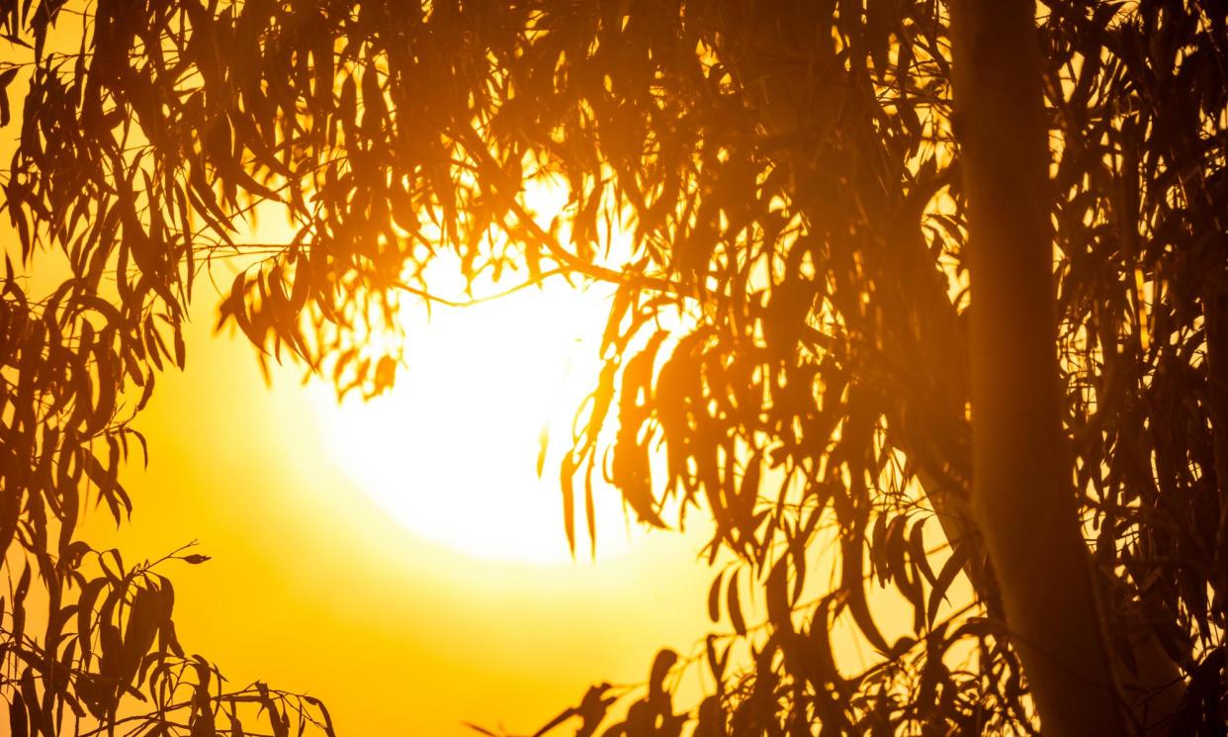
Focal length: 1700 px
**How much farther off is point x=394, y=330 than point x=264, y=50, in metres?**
0.70 m

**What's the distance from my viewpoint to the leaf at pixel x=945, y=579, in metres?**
2.53 m

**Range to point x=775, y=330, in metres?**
2.26 m

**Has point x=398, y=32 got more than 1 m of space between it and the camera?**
yes

